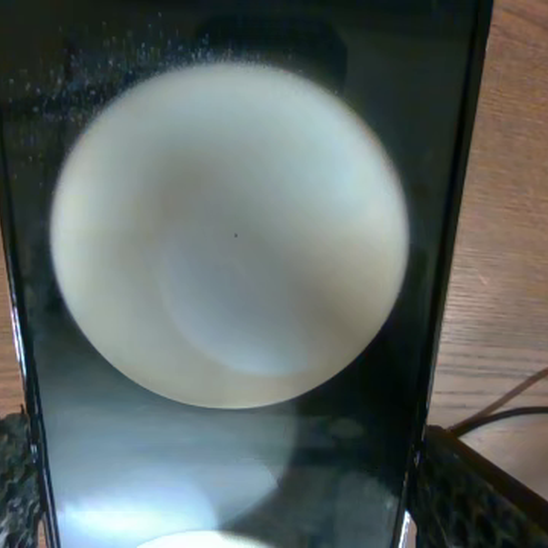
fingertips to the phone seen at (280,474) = 1.1 cm.
